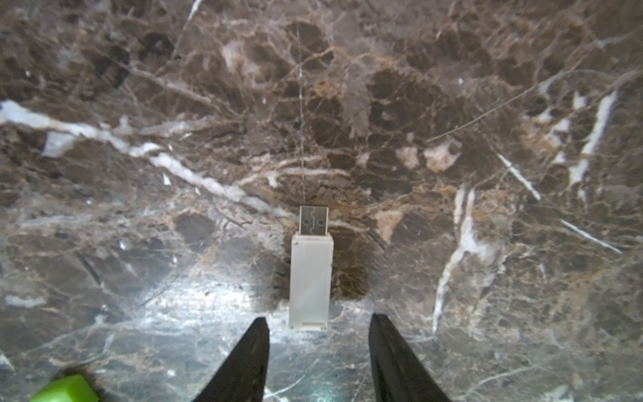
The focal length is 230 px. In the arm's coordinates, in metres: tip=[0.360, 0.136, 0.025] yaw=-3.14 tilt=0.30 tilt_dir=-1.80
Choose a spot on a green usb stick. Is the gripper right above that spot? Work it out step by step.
Green usb stick: at (66, 389)
Going straight down, the gripper lands at: (320, 318)
Error right in the image ≈ -0.114 m
Error up in the image ≈ -0.031 m
Image right, in the arm's axes = (cos(yaw), sin(yaw)) = (cos(-3.14), sin(-3.14)) = (-1.000, -0.002)
Image up, in the arm's axes = (-sin(yaw), cos(yaw)) = (0.002, -1.000)
Move = error right * image right + error up * image up = -0.114 * (-1.000, -0.002) + (-0.031) * (0.002, -1.000) = (0.114, 0.031) m
New position = tip + move = (0.360, 0.136) + (0.114, 0.031) = (0.474, 0.167) m
Distance to move = sqrt(0.114^2 + 0.031^2) = 0.118 m
Lined up (within 0.02 m)? 0.118 >= 0.02, so no
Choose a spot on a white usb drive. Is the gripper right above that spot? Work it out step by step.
White usb drive: at (310, 278)
Going straight down, the gripper lands at: (320, 318)
Error right in the image ≈ -0.005 m
Error up in the image ≈ 0.018 m
Image right, in the arm's axes = (cos(yaw), sin(yaw)) = (cos(-3.14), sin(-3.14)) = (-1.000, -0.002)
Image up, in the arm's axes = (-sin(yaw), cos(yaw)) = (0.002, -1.000)
Move = error right * image right + error up * image up = -0.005 * (-1.000, -0.002) + 0.018 * (0.002, -1.000) = (0.005, -0.018) m
New position = tip + move = (0.360, 0.136) + (0.005, -0.018) = (0.365, 0.118) m
Distance to move = sqrt(0.005^2 + (-0.018)^2) = 0.019 m
Lined up (within 0.02 m)? 0.019 < 0.02, so yes
